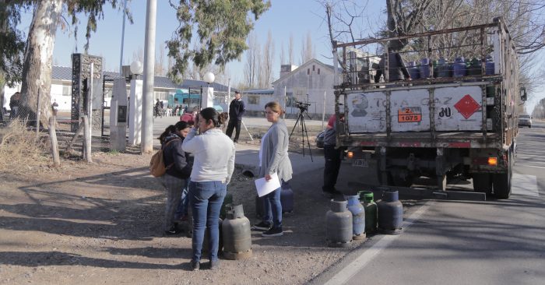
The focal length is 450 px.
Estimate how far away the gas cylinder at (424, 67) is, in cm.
840.6
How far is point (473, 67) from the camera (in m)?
8.094
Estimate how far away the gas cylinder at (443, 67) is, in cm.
836.7
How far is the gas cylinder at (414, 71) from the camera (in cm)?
864.8
